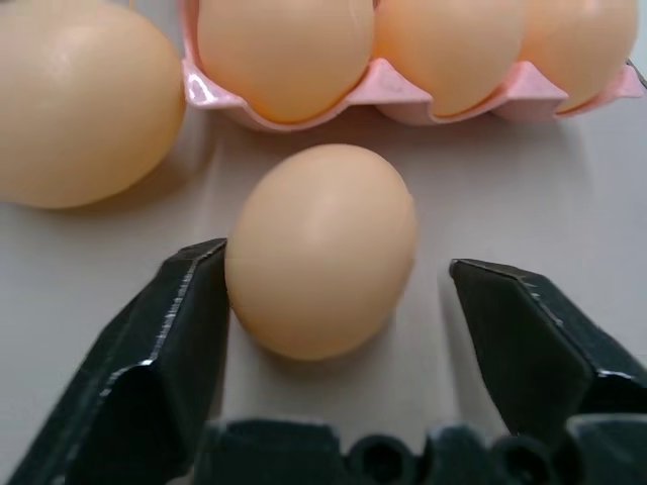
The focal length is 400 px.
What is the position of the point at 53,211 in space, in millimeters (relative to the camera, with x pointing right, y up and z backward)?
(-63, 7, -94)

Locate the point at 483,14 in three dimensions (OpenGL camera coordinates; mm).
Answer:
(40, 55, -95)

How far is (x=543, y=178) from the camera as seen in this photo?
0.435ft

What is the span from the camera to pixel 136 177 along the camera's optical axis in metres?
0.087

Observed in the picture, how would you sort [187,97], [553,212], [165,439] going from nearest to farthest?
1. [165,439]
2. [187,97]
3. [553,212]

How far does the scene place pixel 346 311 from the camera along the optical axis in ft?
0.242

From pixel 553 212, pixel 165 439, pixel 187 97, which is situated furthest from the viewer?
pixel 553 212

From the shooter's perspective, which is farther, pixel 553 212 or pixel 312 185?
pixel 553 212

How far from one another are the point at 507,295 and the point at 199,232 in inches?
2.84

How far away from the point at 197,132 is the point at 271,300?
64mm

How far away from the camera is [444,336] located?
0.100 m

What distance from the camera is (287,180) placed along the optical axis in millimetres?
79

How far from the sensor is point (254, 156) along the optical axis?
114 mm

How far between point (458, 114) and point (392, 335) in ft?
0.203

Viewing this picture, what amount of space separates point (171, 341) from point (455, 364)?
69 millimetres

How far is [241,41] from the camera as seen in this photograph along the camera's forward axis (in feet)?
0.288

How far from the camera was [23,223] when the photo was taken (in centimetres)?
9.2

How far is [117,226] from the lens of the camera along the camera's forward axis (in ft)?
0.316

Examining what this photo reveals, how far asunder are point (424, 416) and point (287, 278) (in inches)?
1.94

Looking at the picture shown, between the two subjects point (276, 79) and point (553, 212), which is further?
point (553, 212)

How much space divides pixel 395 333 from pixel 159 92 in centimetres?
7.6

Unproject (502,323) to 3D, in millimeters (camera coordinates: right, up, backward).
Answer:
(36, -16, -78)
